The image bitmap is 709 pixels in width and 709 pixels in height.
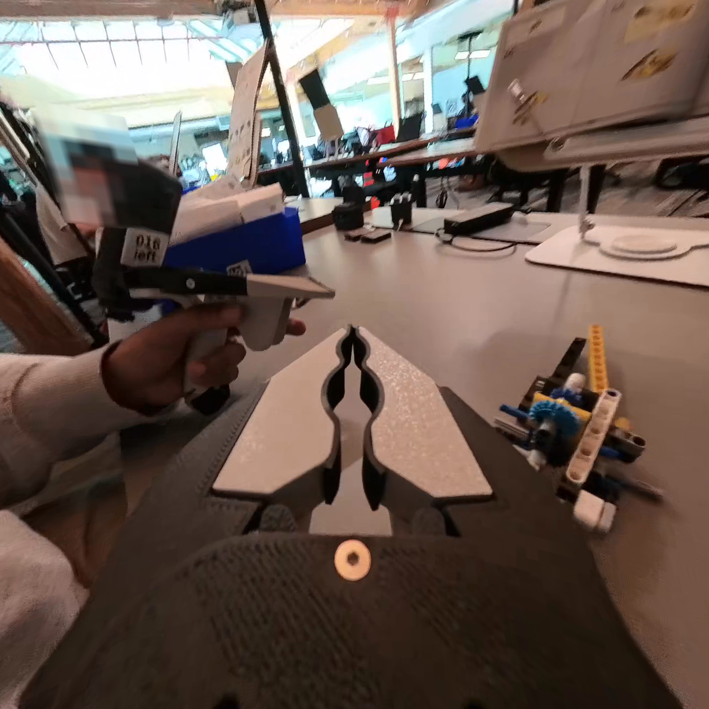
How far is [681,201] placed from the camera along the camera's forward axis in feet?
7.943

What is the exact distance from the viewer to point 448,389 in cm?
9.4

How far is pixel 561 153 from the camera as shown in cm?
31.1

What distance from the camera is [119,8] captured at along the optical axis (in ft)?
13.606

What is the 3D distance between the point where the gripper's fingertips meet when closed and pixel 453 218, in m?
0.548

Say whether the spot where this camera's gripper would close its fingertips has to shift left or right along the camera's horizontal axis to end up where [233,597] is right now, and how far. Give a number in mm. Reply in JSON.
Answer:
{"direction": "left", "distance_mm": 18}

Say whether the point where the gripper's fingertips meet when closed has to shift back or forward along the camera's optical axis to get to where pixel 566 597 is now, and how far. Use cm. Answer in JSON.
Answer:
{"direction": "back", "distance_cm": 10.4}

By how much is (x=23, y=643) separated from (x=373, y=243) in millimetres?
643

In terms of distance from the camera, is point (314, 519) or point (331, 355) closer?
point (331, 355)

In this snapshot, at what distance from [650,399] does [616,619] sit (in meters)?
0.231

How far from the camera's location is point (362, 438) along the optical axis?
23.0cm

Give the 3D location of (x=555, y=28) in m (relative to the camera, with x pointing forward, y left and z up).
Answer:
(0.302, -0.204, 0.330)

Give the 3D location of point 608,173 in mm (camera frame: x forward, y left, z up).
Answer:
(3433, -2934, 2086)

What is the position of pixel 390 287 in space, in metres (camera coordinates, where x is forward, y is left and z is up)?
(0.435, -0.053, 0.098)

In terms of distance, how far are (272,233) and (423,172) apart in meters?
2.023

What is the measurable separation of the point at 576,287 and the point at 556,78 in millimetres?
215

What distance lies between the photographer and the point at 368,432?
0.258 ft

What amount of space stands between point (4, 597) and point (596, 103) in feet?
1.824

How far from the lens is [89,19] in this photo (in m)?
4.027

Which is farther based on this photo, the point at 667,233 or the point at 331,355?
the point at 667,233

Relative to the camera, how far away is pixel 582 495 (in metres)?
0.132

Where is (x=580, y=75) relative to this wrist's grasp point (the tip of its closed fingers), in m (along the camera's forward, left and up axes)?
(0.137, -0.220, 0.256)

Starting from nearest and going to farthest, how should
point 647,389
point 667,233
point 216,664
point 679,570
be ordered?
point 216,664, point 679,570, point 647,389, point 667,233

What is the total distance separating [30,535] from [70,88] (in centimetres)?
719.3

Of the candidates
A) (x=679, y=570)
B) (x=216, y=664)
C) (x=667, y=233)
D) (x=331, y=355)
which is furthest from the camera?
(x=667, y=233)

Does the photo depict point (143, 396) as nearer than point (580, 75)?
Yes

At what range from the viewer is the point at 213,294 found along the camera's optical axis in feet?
0.694
